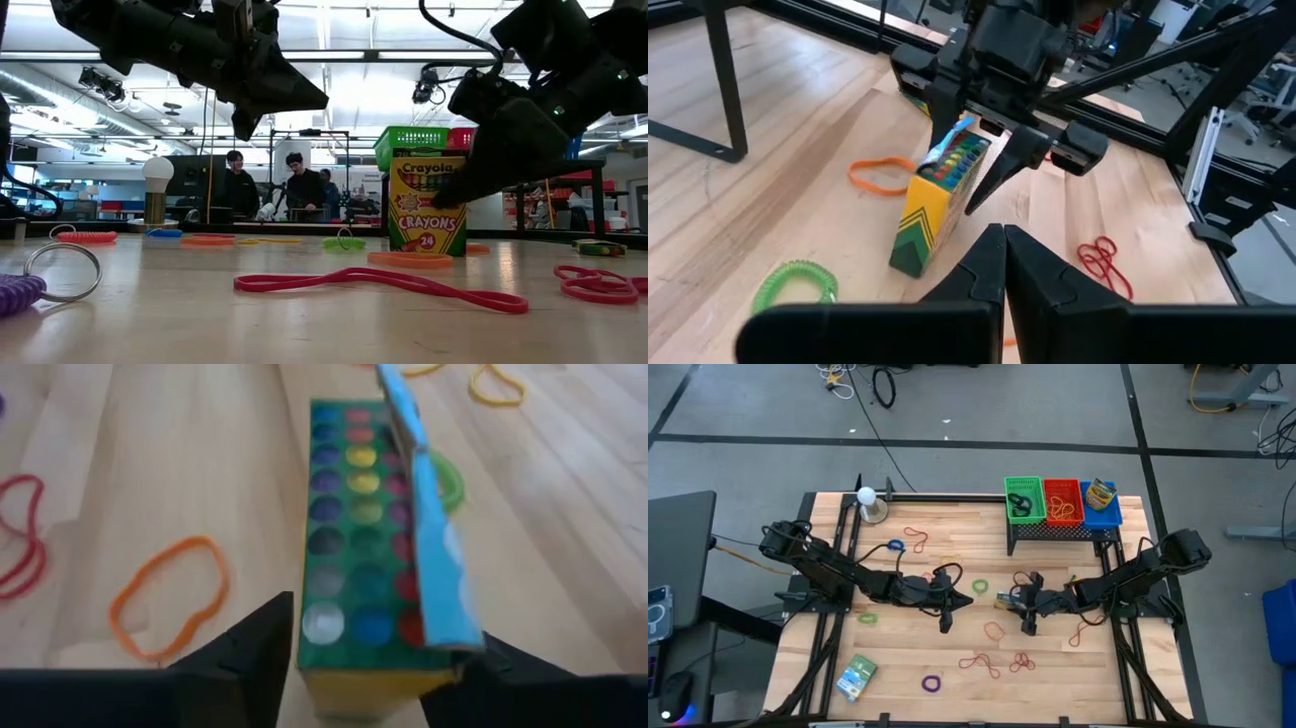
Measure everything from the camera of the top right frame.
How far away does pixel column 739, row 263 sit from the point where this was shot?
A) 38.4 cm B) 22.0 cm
B
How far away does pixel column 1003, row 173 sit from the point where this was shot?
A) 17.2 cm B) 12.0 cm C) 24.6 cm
C
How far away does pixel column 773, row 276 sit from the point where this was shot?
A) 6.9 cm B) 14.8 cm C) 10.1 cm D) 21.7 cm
D
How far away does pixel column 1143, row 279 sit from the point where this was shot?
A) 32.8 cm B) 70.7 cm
A
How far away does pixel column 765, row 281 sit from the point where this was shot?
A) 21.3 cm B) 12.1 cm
A
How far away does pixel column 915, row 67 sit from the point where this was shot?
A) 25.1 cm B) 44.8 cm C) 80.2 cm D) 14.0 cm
A
